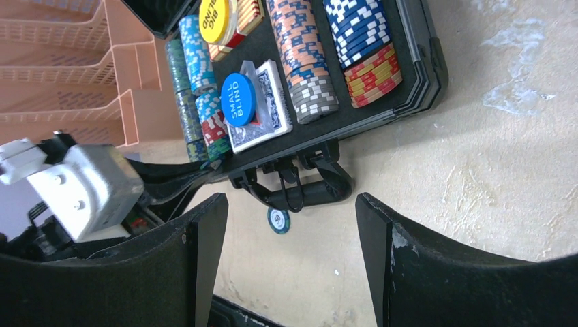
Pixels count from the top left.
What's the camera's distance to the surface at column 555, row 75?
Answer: Maybe 17.4 centimeters.
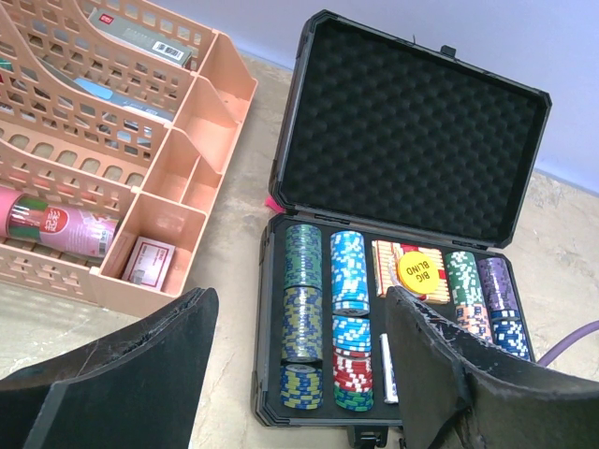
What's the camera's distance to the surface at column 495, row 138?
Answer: Maybe 50.7 centimeters.
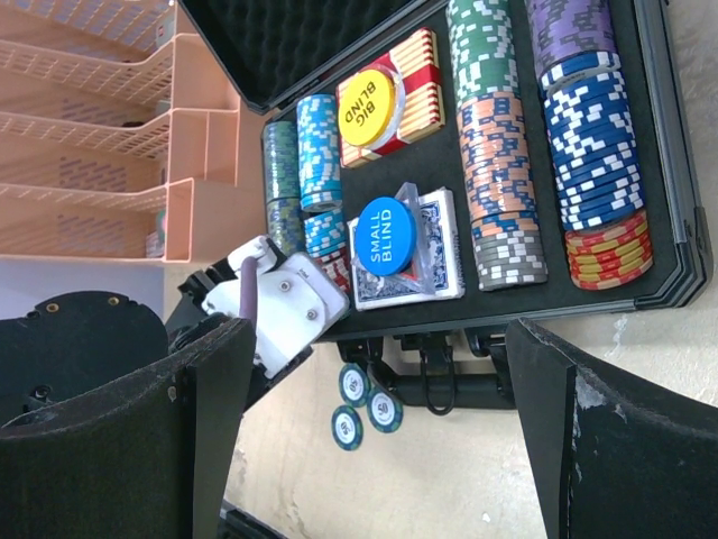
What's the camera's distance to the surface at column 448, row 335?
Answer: Maybe 32.0 centimeters.
